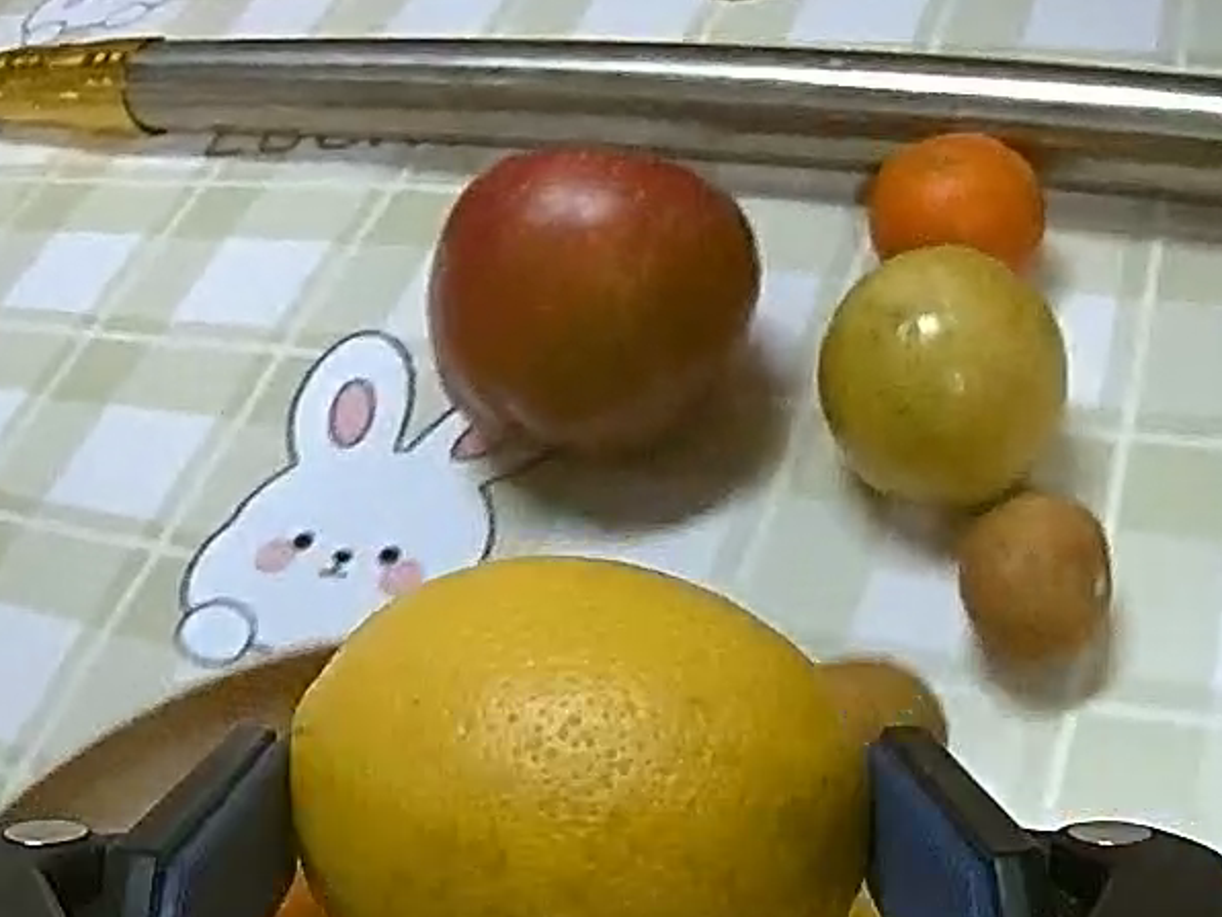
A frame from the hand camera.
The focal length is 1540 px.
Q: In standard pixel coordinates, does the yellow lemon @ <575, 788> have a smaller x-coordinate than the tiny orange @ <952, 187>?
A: yes
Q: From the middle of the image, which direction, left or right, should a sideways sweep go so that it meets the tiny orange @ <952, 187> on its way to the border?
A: right
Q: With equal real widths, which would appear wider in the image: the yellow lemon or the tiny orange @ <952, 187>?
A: the yellow lemon
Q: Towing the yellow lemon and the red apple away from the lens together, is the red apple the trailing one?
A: no
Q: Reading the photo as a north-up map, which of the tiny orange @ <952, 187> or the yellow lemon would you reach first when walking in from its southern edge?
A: the yellow lemon
